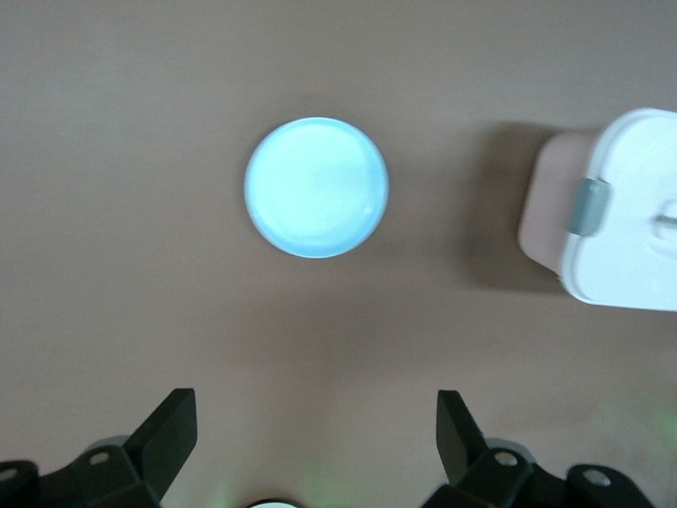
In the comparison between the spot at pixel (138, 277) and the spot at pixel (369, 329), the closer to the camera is the spot at pixel (138, 277).
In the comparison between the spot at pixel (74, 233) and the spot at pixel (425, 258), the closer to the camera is the spot at pixel (74, 233).
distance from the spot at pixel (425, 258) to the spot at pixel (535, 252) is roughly 6.2 in
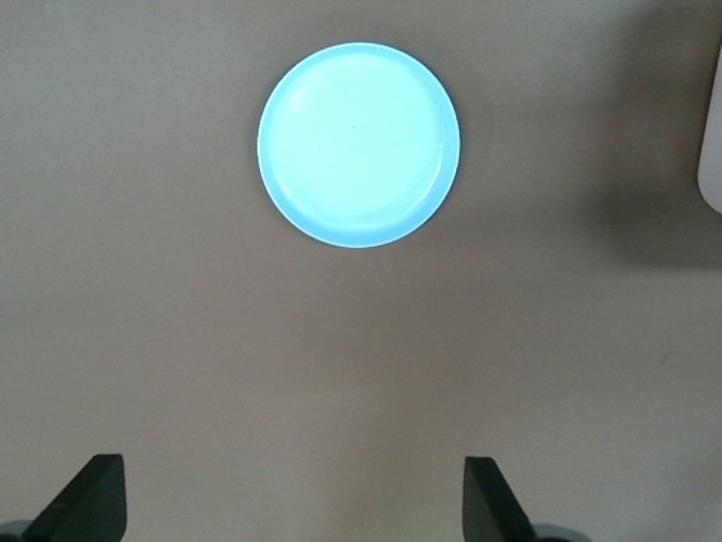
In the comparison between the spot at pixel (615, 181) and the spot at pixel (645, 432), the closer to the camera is the spot at pixel (615, 181).
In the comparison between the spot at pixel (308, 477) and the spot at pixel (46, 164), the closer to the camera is the spot at pixel (46, 164).
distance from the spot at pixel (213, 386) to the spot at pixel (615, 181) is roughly 18.2 in
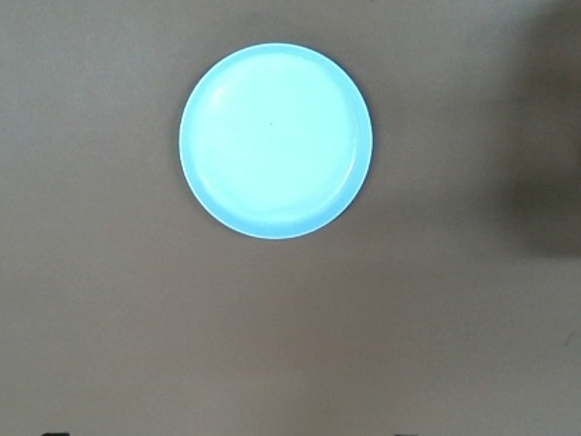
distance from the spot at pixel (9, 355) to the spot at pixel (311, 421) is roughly 14.0 in
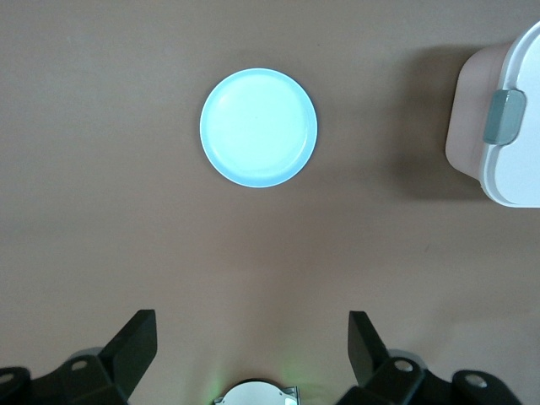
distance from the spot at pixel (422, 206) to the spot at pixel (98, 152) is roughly 22.5 in
